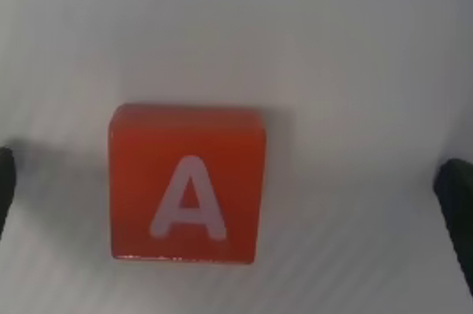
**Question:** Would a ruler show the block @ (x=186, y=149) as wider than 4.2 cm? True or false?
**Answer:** False

